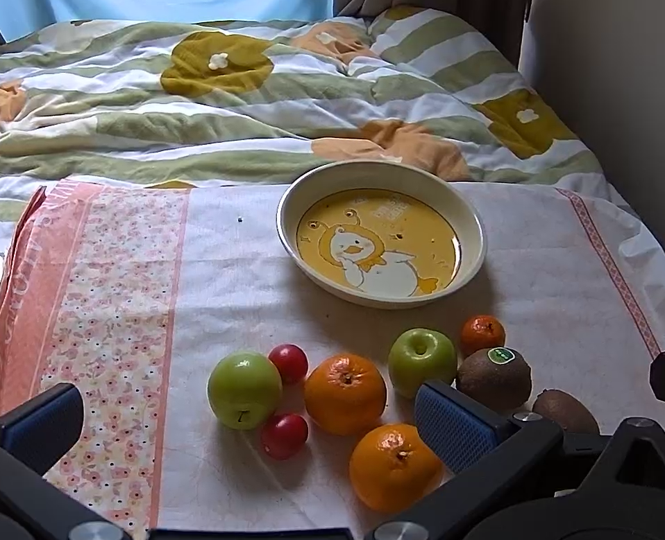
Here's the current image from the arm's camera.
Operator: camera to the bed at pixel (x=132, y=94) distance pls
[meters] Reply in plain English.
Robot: The bed at pixel (x=132, y=94) has a depth from the camera of 1.010 meters.
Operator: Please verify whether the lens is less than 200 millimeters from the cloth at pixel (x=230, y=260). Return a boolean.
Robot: False
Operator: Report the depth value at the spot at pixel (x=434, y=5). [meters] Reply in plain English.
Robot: The distance between the lens and the spot at pixel (x=434, y=5) is 1.320 meters.
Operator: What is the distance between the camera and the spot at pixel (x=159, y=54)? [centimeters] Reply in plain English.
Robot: The camera is separated from the spot at pixel (x=159, y=54) by 110.9 centimeters.
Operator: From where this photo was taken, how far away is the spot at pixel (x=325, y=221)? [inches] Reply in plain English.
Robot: The spot at pixel (x=325, y=221) is at a depth of 20.4 inches.
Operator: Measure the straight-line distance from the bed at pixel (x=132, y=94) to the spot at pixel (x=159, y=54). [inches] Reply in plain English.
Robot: The distance from the bed at pixel (x=132, y=94) to the spot at pixel (x=159, y=54) is 6.7 inches.
